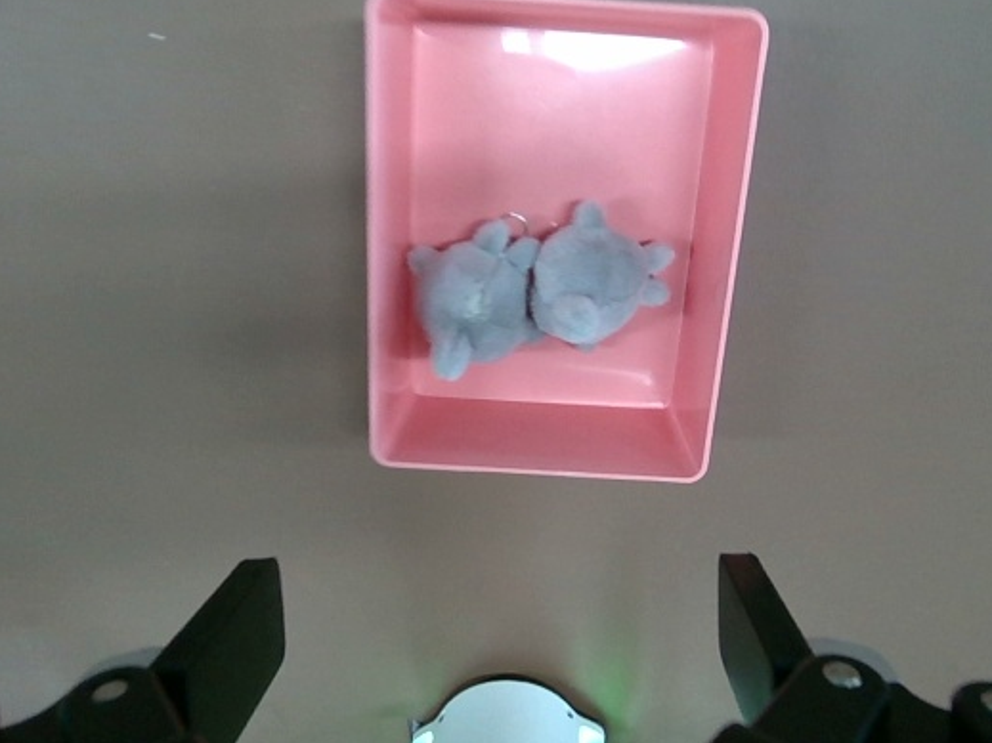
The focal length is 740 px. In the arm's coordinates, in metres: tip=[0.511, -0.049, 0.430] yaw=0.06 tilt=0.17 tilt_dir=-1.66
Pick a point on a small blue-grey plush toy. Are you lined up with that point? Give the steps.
Small blue-grey plush toy: pixel (593, 277)
Where the gripper would land: (543, 221)
Offset right in the image ≈ 0.037 m
Offset up in the image ≈ -0.029 m
Image right, in the arm's axes = (cos(yaw), sin(yaw)) = (cos(0.06), sin(0.06)) = (0.998, 0.060)
Image up, in the arm's axes = (-sin(yaw), cos(yaw)) = (-0.060, 0.998)
Move = offset right * image right + offset up * image up = 0.037 * (0.998, 0.060) + (-0.029) * (-0.060, 0.998) = (0.039, -0.027) m
Target = tip + move = (0.511, -0.049) + (0.039, -0.027) = (0.550, -0.076) m
Length of the move = sqrt(0.039^2 + (-0.027)^2) = 0.047 m
Lined up (within 0.02 m)? 0.047 >= 0.02, so no
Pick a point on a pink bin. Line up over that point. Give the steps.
Pink bin: pixel (517, 104)
Where the gripper would land: (543, 221)
Offset right in the image ≈ -0.018 m
Offset up in the image ≈ 0.089 m
Image right, in the arm's axes = (cos(yaw), sin(yaw)) = (cos(0.06), sin(0.06)) = (0.998, 0.060)
Image up, in the arm's axes = (-sin(yaw), cos(yaw)) = (-0.060, 0.998)
Move = offset right * image right + offset up * image up = -0.018 * (0.998, 0.060) + 0.089 * (-0.060, 0.998) = (-0.023, 0.088) m
Target = tip + move = (0.511, -0.049) + (-0.023, 0.088) = (0.488, 0.039) m
Length of the move = sqrt((-0.023)^2 + 0.088^2) = 0.091 m
Lined up before the move (within 0.02 m)? 0.091 >= 0.02, so no
